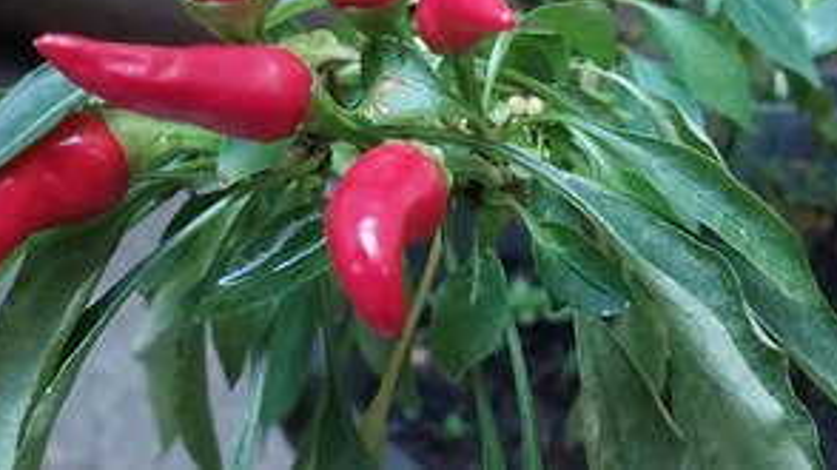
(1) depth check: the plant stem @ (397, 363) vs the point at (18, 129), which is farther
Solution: The plant stem @ (397, 363).
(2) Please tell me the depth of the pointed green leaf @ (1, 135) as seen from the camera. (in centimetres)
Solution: About 33.4 cm.
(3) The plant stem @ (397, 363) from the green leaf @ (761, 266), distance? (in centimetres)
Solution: About 7.8 cm.
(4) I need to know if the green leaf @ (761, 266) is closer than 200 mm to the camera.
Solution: No.
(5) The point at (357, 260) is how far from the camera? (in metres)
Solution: About 0.302 m.
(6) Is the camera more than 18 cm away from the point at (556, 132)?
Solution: Yes.
